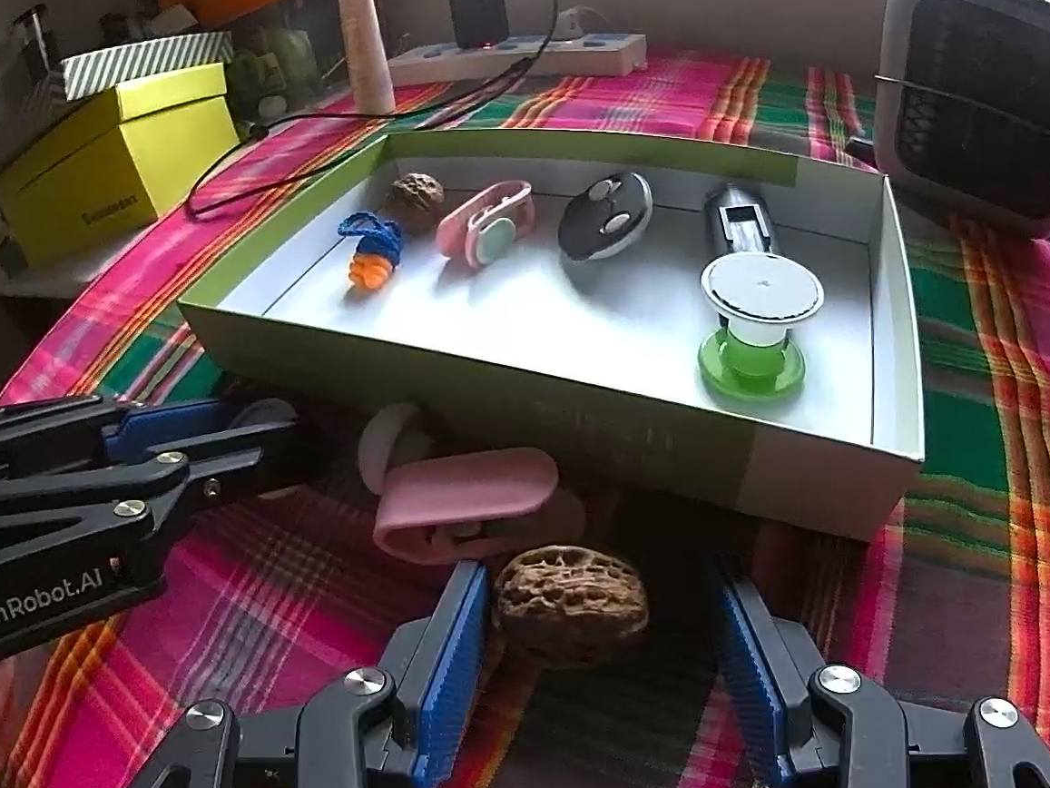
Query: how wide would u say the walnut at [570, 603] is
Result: About 0.030 m.
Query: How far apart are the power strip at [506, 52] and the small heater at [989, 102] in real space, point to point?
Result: About 0.391 m.
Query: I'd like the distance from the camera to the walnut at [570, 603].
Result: About 0.103 m.
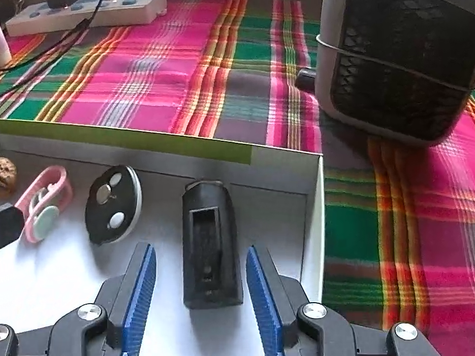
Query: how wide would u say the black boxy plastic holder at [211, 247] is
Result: About 0.026 m.
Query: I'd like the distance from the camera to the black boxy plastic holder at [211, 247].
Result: About 0.141 m.
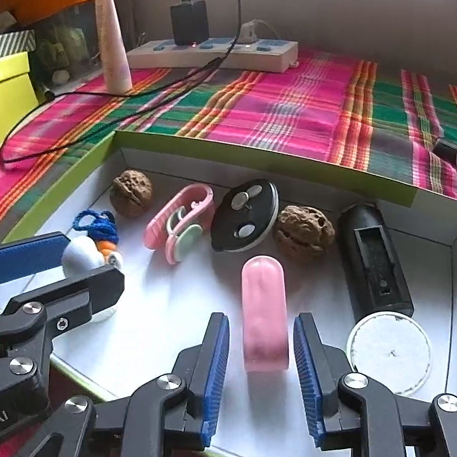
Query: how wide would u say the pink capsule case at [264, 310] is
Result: About 0.018 m.
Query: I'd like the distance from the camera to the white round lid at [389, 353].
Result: About 0.098 m.
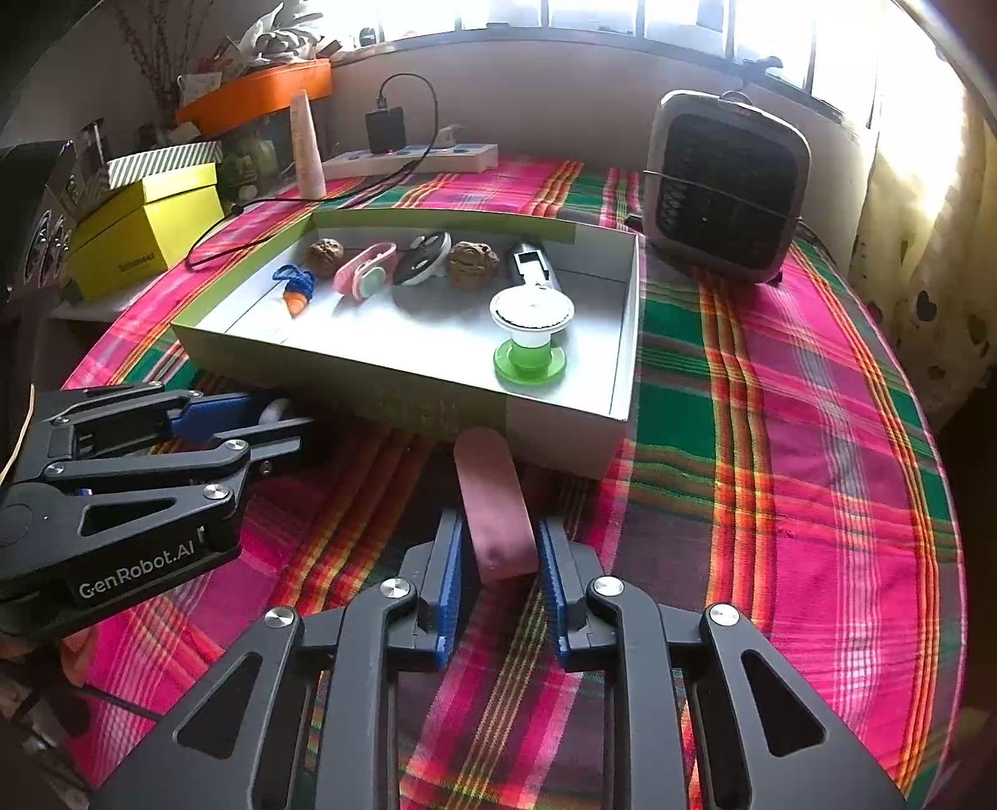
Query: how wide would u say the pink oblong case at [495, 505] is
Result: About 0.018 m.
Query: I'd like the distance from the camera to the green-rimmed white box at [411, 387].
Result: About 0.128 m.
